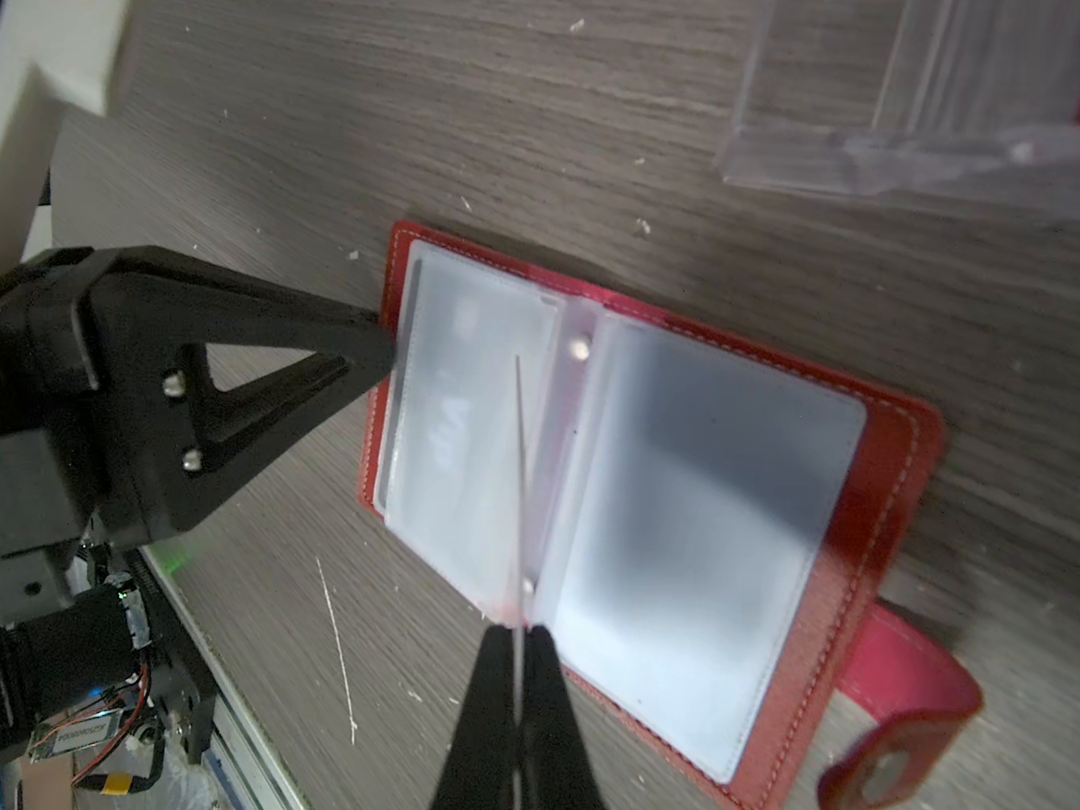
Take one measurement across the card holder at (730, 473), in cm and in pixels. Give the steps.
Physical span ≈ 15.8 cm
Edge pixels: (367, 442), (862, 621)
Apparent span = √((862 − 367)² + (621 − 442)²) = 526 px
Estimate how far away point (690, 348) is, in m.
0.127
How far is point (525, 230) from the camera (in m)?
0.157
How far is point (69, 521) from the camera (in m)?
0.127
